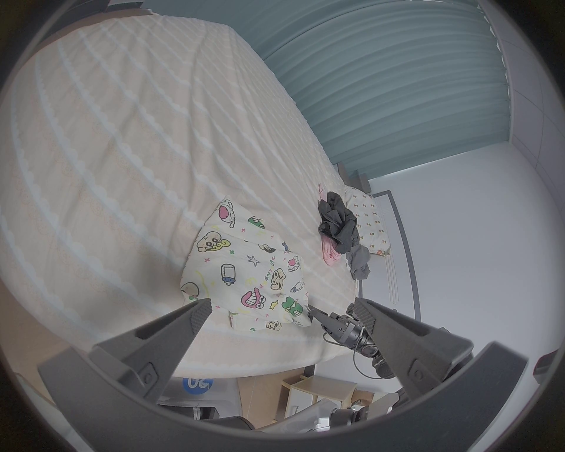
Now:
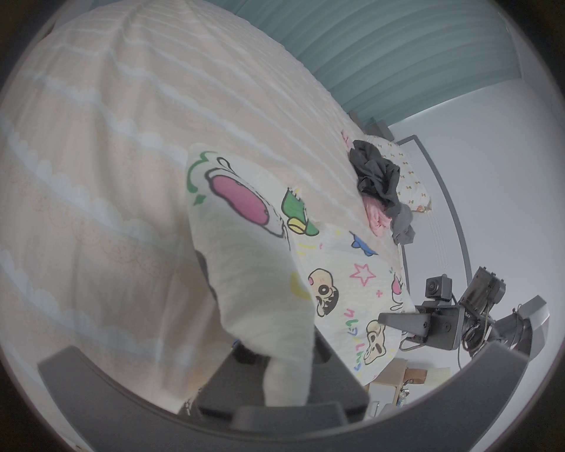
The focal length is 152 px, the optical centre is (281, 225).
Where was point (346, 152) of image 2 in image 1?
[317, 202]
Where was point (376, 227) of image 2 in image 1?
[327, 258]
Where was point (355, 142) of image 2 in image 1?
[329, 193]
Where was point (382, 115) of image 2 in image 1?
[367, 169]
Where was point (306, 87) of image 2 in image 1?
[300, 147]
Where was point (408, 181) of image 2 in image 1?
[373, 229]
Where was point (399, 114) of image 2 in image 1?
[381, 170]
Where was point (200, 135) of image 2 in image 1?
[232, 191]
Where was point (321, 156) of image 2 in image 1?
[293, 205]
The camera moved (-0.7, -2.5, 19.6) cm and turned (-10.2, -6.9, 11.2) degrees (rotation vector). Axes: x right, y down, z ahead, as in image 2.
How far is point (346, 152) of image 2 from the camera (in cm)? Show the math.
Same point in image 1: (317, 202)
Lens distortion: too large to triangulate
Depth by eye ≈ 48.6 cm
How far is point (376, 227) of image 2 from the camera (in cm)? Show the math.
Same point in image 1: (327, 258)
Lens distortion: too large to triangulate
Depth by eye ≈ 43.3 cm
